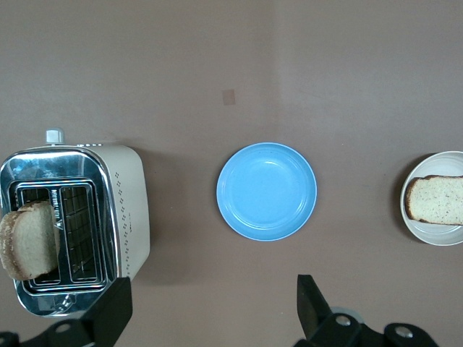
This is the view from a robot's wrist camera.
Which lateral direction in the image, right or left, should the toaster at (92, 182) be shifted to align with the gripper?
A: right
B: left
A: right
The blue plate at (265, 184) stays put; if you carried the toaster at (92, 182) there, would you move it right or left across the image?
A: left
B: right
B: right
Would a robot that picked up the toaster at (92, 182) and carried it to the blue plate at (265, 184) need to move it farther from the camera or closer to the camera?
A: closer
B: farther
B: farther
